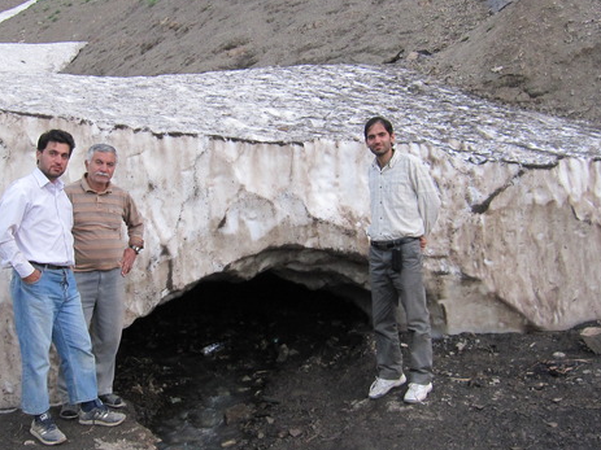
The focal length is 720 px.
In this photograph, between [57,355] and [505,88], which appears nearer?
[57,355]

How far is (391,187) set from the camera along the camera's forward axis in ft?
13.8

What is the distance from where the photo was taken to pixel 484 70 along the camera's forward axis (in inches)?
299

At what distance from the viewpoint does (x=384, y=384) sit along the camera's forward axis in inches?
178

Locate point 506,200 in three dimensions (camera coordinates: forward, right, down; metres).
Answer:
(5.32, 1.46, -0.17)

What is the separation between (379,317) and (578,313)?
1.82m

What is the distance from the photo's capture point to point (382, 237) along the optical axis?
13.9ft

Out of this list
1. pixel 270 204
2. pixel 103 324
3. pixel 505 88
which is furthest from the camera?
pixel 505 88

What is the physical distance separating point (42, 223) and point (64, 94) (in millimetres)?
2139

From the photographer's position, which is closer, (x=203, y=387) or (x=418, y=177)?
(x=418, y=177)

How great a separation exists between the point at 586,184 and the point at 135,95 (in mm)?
3566

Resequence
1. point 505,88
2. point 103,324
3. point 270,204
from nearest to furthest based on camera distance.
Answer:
point 103,324, point 270,204, point 505,88

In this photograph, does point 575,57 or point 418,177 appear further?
point 575,57

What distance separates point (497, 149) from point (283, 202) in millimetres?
1796

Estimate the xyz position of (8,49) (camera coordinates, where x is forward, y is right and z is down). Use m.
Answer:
(15.75, -6.53, -3.93)

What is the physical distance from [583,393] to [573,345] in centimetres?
65

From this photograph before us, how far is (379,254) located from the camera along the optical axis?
4317mm

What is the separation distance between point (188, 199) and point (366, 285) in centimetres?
147

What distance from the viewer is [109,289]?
4.03 metres

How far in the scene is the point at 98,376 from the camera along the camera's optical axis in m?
4.14

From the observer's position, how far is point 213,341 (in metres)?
6.03

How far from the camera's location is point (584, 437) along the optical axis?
4098mm

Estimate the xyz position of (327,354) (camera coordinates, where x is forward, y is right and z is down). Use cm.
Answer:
(534, 20, 95)
